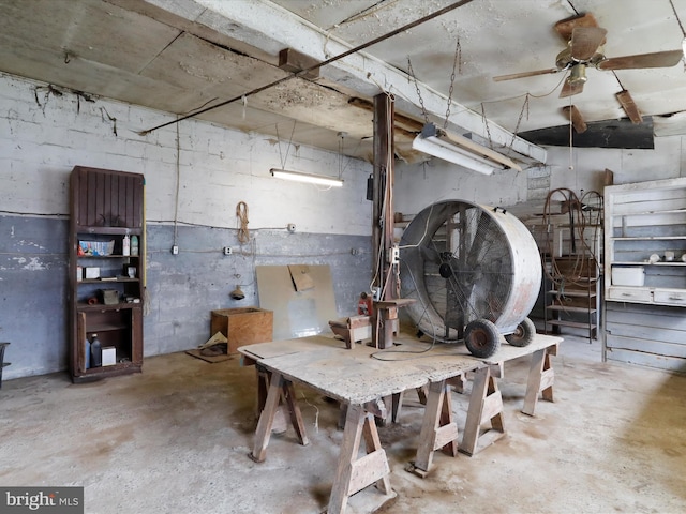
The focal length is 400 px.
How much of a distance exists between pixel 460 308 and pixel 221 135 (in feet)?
13.0

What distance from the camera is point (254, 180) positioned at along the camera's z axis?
223 inches

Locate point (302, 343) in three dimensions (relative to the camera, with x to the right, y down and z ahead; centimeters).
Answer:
(-30, 65, 301)

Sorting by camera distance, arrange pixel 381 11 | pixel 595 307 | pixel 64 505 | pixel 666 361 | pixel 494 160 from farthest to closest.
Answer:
pixel 595 307 > pixel 666 361 > pixel 494 160 > pixel 381 11 > pixel 64 505

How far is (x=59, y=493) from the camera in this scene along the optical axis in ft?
6.94

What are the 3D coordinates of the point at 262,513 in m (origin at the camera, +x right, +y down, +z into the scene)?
(-0.40, 1.26, 1.95)

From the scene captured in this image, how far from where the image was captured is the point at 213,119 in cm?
509

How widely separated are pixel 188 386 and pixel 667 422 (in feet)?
13.1

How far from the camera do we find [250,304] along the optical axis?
561 cm

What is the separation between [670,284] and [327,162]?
4.87m

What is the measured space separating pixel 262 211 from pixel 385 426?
146 inches

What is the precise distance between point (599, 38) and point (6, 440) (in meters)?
4.69

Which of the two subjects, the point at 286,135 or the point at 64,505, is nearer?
the point at 64,505

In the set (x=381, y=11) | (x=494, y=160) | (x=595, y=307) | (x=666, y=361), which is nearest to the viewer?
(x=381, y=11)

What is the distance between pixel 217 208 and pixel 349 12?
10.6 feet

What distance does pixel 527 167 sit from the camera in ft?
19.6

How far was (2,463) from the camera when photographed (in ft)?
7.79

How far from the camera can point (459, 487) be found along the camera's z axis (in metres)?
2.19

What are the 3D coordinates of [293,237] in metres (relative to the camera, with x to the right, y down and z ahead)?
(-0.77, -0.31, 6.11)

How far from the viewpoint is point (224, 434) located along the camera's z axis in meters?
2.77

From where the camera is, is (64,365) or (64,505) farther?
(64,365)

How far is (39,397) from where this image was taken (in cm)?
340

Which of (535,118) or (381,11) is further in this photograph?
(535,118)
